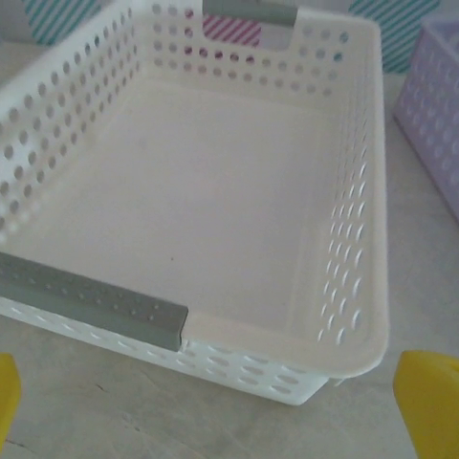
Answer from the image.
Q: Should the arm shift up or down, in the image from its camera, to be aimed at the lilac basket at pixel 455,104? Answer in JSON.
A: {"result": "up"}
Q: How far away does the white basket at pixel 161,162 sit from the point where this was shot? Give it in millimeters. Answer in JSON.
A: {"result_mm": 295}
Q: How far forward must the end effector still travel before its fingertips draw even with the lilac basket at pixel 455,104? Give it in millimeters. Answer in JSON.
A: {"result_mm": 199}
Q: Exercise: find the lateral displacement from the fingertips to the lilac basket at pixel 455,104. Give it in millimeters. Answer in JSON. Use signs: + is right.
A: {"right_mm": 173}
Q: Is the gripper to the left of the white basket at pixel 161,162 in the image? Answer in JSON.
A: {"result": false}
